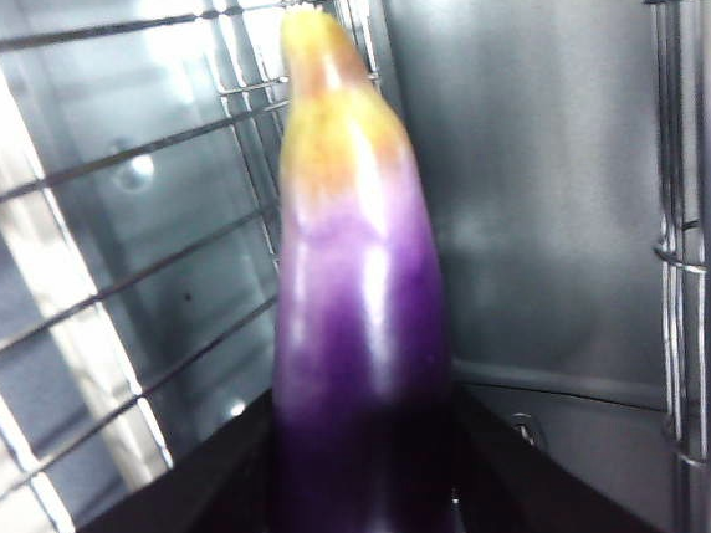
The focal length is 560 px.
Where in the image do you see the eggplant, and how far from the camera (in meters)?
[352, 336], 0.090 meters

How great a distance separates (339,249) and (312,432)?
0.030 metres

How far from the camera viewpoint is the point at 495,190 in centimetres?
25.5

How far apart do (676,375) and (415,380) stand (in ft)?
0.571

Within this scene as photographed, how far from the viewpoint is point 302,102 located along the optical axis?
3.79 inches

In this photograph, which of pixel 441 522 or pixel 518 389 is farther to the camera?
pixel 518 389

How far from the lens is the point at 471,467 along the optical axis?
0.097m

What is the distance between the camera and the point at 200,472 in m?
0.085

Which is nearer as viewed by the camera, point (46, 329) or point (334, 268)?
point (334, 268)

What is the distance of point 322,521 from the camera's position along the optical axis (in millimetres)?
90

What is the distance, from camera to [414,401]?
3.63 inches

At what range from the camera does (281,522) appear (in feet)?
0.310

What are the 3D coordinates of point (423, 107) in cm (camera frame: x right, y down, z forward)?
(3.1, -7.2, 25.5)

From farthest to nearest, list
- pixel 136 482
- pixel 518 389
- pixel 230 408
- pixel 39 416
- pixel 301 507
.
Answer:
1. pixel 518 389
2. pixel 230 408
3. pixel 136 482
4. pixel 39 416
5. pixel 301 507

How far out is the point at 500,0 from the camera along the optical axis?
0.223m

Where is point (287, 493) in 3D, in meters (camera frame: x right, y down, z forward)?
(-0.011, 0.038, 0.093)

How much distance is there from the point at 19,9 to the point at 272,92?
0.105 meters
